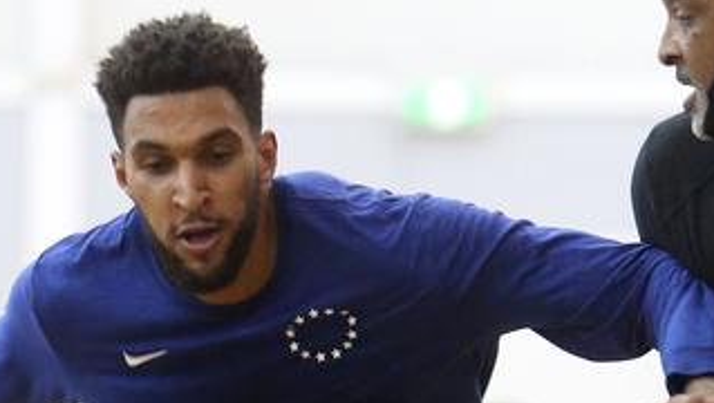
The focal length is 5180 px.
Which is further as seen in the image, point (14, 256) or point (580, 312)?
point (14, 256)

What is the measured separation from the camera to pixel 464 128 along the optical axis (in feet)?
86.5

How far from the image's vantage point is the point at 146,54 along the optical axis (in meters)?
9.67

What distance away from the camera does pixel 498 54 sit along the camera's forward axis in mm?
26664

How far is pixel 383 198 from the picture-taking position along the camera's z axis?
976 centimetres

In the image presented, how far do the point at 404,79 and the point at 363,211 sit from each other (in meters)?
16.9

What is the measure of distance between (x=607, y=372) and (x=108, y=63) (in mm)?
16303

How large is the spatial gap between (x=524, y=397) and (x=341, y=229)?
16429 mm

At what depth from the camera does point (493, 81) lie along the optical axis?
26.6 m

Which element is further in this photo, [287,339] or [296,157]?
[296,157]

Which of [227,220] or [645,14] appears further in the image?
[645,14]

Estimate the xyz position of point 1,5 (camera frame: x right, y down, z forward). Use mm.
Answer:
(-1835, -1010, 26722)

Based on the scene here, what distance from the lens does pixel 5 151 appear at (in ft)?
87.4

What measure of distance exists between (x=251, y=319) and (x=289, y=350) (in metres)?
0.10

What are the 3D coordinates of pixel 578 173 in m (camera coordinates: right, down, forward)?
(1.13, -0.14, 26.35)

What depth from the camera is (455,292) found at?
9454 millimetres

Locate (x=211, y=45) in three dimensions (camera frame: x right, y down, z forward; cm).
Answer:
(-27, -29, 971)

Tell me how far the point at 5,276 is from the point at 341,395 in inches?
665

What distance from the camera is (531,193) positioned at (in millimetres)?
26373

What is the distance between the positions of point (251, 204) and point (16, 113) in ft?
56.6

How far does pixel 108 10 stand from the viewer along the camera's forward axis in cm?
2660
